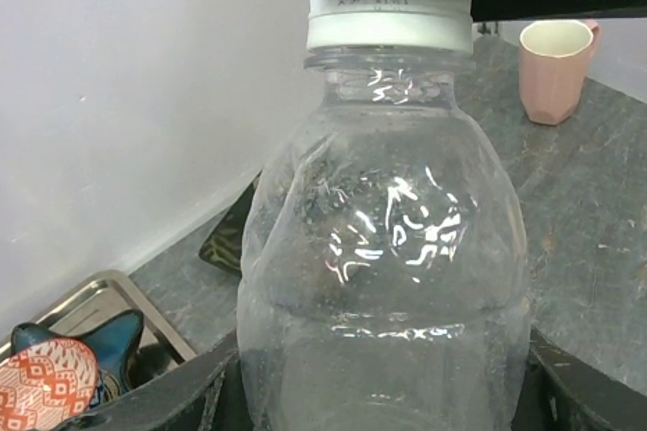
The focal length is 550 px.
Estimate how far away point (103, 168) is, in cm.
59.8
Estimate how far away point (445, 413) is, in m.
0.090
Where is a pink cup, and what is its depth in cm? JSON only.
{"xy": [558, 47], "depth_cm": 66.4}
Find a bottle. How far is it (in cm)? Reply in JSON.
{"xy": [384, 305], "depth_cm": 8.5}
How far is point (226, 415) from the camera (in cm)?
9.1
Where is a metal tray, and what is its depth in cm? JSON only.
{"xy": [110, 294], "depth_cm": 63.6}
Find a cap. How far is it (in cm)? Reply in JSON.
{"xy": [434, 18], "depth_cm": 9.1}
